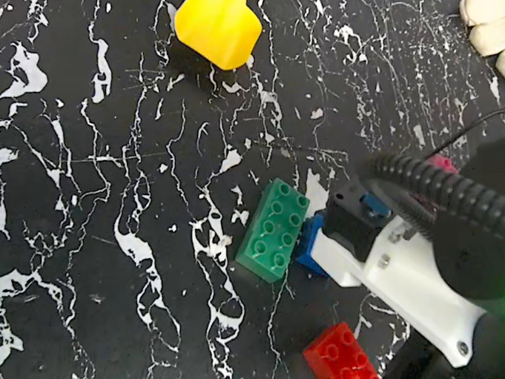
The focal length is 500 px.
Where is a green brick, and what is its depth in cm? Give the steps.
Position in the image: (272, 229)
Endpoints: (255, 274), (294, 188)
Size in the image = sqrt((294 - 255)**2 + (274 - 188)**2) = 94 px
Actual size ~ 6.6 cm
Depth = focal length * actual size / size in the image = 500 * 6.6 / 94 = 35.1 cm
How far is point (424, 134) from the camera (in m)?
0.48
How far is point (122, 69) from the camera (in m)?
0.38
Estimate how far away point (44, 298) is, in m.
0.30
